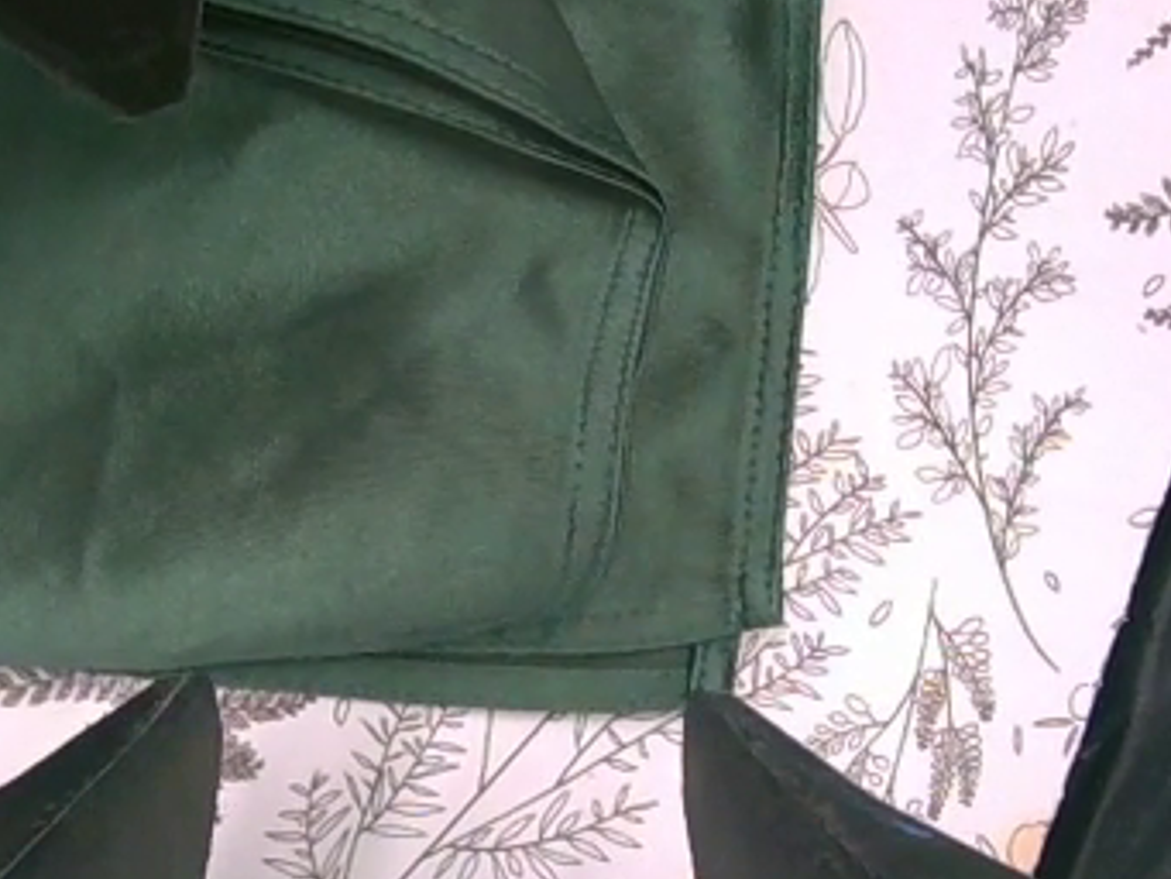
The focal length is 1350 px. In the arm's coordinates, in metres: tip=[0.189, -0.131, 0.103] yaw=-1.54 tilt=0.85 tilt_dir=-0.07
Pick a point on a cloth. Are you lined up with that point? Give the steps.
Cloth: at (365, 372)
Spot straight below the gripper: (401, 651)
Offset right in the picture ≈ -0.005 m
Offset up in the picture ≈ 0.046 m
Picture right, in the arm's axes = (cos(yaw), sin(yaw)) = (cos(-1.54), sin(-1.54)) = (0.031, -1.000)
Picture up, in the arm's axes = (-sin(yaw), cos(yaw)) = (1.000, 0.031)
Move = offset right · picture right + offset up · picture up = -0.005 · (0.031, -1.000) + 0.046 · (1.000, 0.031) = (0.046, 0.006) m
New position = tip + move = (0.189, -0.131) + (0.046, 0.006) = (0.235, -0.125) m
Length of the move = √(0.046² + 0.006²) = 0.046 m
Lined up (within 0.02 m)? 0.046 ≥ 0.02, so no
